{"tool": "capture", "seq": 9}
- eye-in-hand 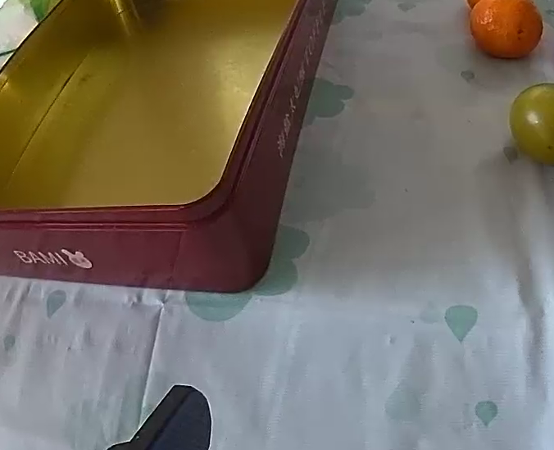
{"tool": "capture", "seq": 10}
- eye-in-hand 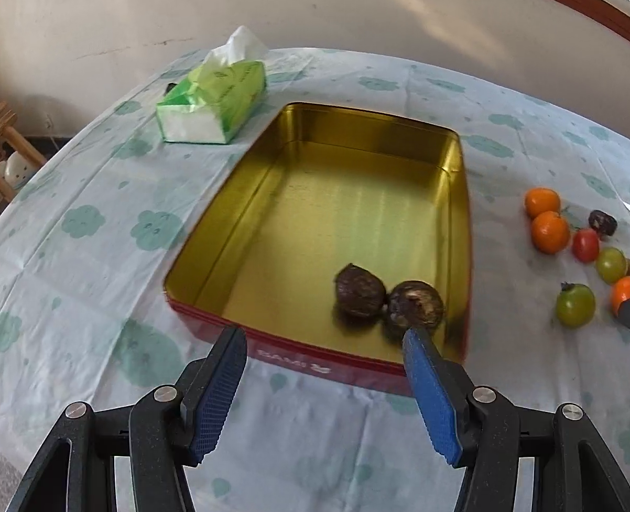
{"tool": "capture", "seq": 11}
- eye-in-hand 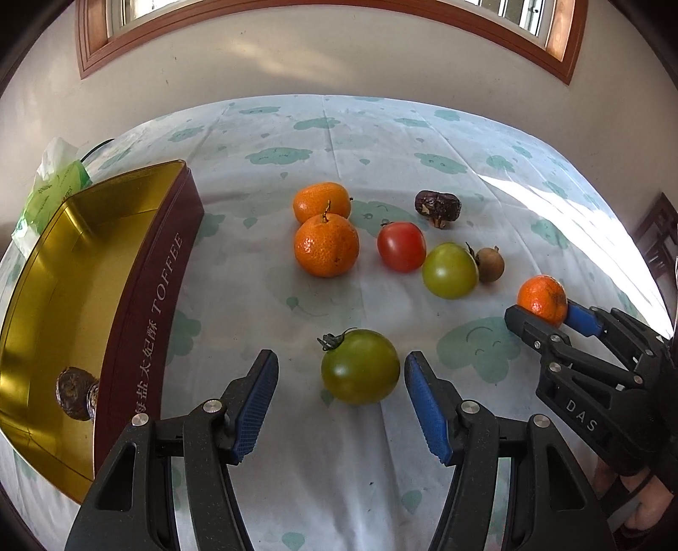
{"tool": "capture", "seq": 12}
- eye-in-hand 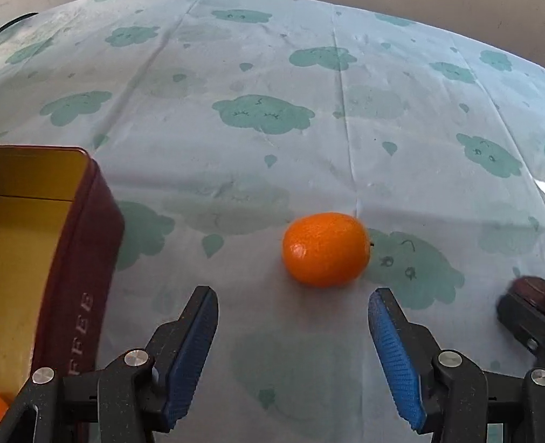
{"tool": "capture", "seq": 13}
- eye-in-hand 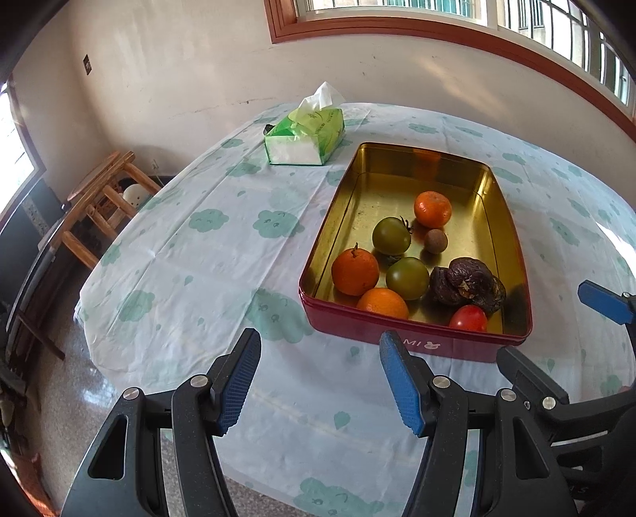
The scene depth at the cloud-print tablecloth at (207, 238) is 11 in.
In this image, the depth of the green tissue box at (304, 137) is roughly 12 in.
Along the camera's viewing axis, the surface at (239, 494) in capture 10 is 6 in out.
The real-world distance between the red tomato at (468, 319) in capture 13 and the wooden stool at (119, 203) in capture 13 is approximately 34 in.
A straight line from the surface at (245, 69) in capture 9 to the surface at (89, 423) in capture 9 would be 8 in long.
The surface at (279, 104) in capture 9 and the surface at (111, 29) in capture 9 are 9 in apart.
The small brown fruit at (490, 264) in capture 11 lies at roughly 6 in from the camera.
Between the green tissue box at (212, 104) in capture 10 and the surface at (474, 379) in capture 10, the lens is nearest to the surface at (474, 379) in capture 10.
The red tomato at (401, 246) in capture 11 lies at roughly 6 in from the camera.
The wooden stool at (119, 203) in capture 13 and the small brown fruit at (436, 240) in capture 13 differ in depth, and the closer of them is the small brown fruit.
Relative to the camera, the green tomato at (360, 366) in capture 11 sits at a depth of 4 in.
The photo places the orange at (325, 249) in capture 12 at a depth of 6 in.
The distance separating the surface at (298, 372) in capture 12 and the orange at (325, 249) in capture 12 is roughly 2 in.
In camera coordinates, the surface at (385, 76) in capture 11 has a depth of 20 in.
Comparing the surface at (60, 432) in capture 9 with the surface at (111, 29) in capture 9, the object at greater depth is the surface at (111, 29) in capture 9.
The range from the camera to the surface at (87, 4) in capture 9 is 13 in.
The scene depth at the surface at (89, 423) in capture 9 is 7 in.
